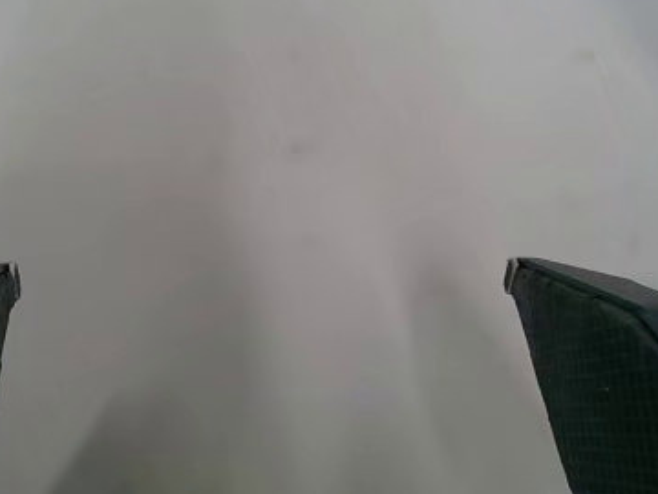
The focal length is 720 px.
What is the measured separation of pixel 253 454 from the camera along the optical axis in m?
0.114

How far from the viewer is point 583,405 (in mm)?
88

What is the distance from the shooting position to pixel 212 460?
11.2 cm

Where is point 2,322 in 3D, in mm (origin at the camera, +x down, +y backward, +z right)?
(10, -91, -43)

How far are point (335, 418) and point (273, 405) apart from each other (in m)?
0.010

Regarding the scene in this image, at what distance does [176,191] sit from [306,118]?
36mm

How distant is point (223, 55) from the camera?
17.3cm

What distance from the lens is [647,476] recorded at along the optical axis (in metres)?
0.075

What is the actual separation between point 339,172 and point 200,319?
0.150 feet

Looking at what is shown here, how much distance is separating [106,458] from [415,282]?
6.4 centimetres

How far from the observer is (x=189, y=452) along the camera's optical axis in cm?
11.2

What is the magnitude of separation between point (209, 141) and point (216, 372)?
0.182ft

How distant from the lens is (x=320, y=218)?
14.6cm

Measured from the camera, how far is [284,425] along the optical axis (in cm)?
11.8

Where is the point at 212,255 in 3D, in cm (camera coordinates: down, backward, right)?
(0.2, -13.8, -2.2)

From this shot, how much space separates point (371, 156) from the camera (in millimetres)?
158

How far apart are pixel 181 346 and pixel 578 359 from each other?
65 mm

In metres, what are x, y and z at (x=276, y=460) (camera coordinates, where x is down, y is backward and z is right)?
(0.034, -0.114, -0.008)
